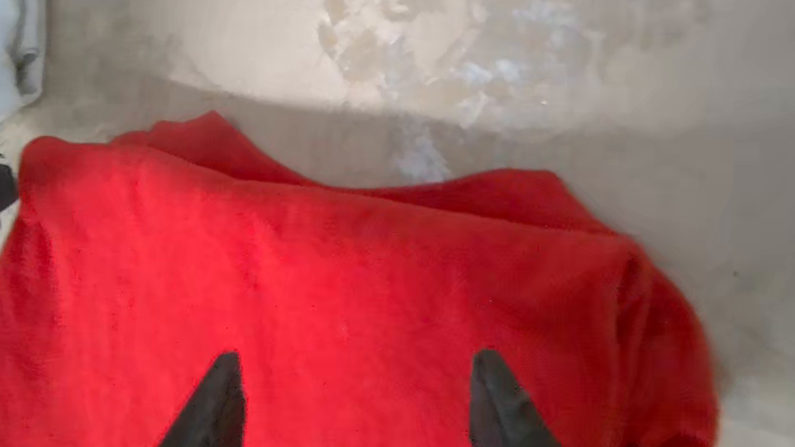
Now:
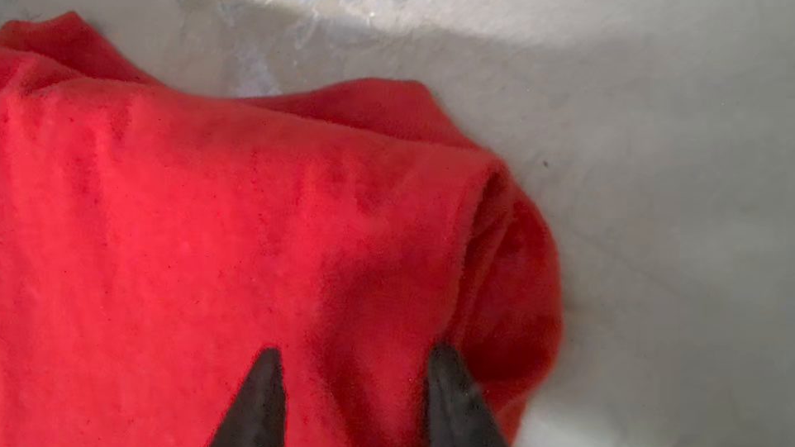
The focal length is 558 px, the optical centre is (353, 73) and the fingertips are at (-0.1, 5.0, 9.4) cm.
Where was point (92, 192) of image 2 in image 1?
[253, 280]
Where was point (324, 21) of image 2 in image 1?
[491, 104]
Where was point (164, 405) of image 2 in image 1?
out of view
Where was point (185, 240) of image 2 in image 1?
[342, 324]
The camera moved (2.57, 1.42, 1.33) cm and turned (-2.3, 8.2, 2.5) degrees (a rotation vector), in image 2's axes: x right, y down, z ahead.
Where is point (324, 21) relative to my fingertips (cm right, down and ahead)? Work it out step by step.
Match in image 1: (491, 104)
Lens distortion: small
With the camera's turn undone = (491, 104) rotated by (2.3, -8.2, -2.5) degrees = (409, 77)
Shift in x = 409 − 324 = 85 px
Pixels from centre = 409 − 353 = 56 px
Depth = (focal length × move right − pixels from centre × move ahead) / shift = (558 × 2.57 − 56 × 1.33) / 85 = (1434.06 − 74.48) / 85 = 1359.58 / 85 = 16.0 cm
Right of the camera = (x − centre x) × depth / focal length = (324 − 353) × 16.0 / 558 = -0.8 cm
Down from the camera = (y − centre y) × depth / focal length = (21 − 73) × 16.0 / 558 = -1.5 cm
From the fingertips = (right, down, depth) − fingertips = (-0.8, -1.5, 16.0) − (-0.1, 5.0, 9.4) = (-0.7, -6.5, 6.6) cm
Between the fingers? no
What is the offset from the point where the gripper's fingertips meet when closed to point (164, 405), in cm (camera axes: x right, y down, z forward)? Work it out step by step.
Match in image 1: out of view, so can't triangulate
Estimated depth ≈ 13.0 cm
Right of the camera ≈ -4.4 cm
Down from the camera ≈ 7.2 cm
From the fingertips = (right, down, depth) − fingertips = (-4.4, 7.2, 13.0) − (-0.1, 5.0, 9.4) = (-4.3, 2.2, 3.6) cm
Between the fingers? no
